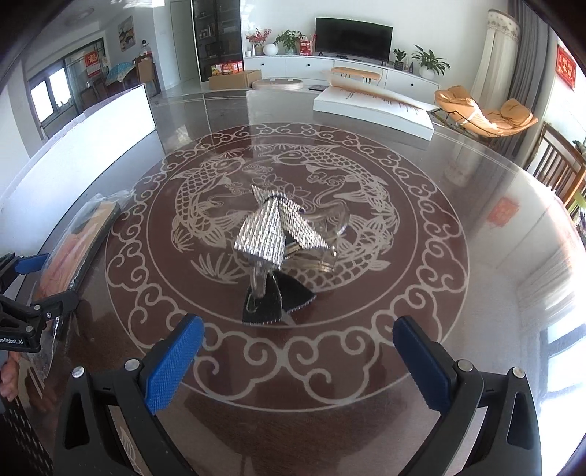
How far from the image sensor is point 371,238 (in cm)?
16.7

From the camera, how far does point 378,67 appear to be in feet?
5.80

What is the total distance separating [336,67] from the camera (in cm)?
193.9

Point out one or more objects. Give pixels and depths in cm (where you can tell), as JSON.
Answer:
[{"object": "white flat box", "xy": [374, 110], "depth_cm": 29.3}, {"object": "rhinestone bow hair clip", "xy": [273, 234], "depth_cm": 9.6}, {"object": "round glass table", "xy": [458, 256]}]

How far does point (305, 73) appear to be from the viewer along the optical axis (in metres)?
2.12

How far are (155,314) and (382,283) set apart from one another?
0.519ft

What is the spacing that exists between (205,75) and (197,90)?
34.1cm

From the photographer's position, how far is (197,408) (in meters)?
0.10

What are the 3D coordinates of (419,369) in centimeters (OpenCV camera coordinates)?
(5.2, 5.0, 7.5)

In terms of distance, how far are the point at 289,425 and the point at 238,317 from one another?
0.07 m

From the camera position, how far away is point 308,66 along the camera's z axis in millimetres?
2037

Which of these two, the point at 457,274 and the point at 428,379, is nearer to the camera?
the point at 428,379

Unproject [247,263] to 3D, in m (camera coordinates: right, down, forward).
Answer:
(-0.035, 0.009, 0.153)

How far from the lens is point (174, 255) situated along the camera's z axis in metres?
0.16

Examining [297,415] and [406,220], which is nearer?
[297,415]

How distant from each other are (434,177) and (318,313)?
0.22 meters

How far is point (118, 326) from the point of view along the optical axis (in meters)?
0.12

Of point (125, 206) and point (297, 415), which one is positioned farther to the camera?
point (125, 206)
